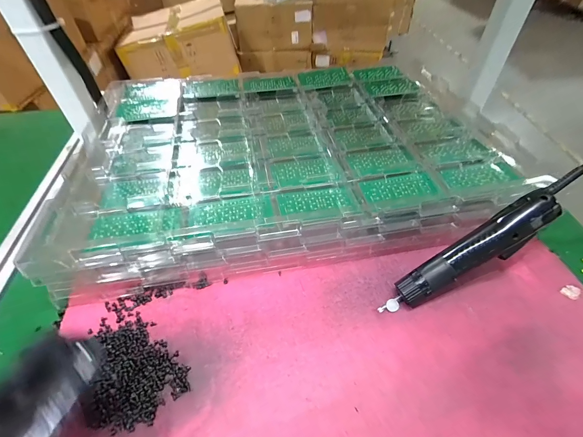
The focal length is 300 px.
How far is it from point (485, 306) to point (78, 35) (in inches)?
60.68

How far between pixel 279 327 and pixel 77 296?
0.253m

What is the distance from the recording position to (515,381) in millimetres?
309

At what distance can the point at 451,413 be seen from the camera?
11.55 inches

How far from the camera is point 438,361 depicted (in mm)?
327

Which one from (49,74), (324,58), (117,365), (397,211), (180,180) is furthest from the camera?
(324,58)

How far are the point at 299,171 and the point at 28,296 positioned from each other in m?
0.385

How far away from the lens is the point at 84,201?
400 millimetres

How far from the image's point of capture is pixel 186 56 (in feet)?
4.807

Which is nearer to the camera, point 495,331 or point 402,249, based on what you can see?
point 495,331

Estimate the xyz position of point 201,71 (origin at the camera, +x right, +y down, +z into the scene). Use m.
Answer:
(-0.454, -0.741, 1.537)

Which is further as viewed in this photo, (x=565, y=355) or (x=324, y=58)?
(x=324, y=58)

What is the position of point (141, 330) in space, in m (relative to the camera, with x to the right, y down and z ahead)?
(-0.170, 0.127, 0.346)

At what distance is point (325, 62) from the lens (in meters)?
2.249

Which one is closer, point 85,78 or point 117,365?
point 117,365

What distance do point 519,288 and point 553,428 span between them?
0.479 feet

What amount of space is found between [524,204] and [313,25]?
7.154ft

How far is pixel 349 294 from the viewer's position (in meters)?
0.375

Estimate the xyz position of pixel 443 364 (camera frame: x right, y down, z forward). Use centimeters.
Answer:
(16.2, 15.6, 32.4)

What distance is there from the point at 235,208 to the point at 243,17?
211.8 centimetres

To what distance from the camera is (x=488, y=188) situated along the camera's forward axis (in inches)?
16.05

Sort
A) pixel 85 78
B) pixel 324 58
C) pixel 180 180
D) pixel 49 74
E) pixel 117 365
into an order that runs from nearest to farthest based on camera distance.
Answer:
pixel 117 365 < pixel 180 180 < pixel 49 74 < pixel 85 78 < pixel 324 58

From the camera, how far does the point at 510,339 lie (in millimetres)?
335
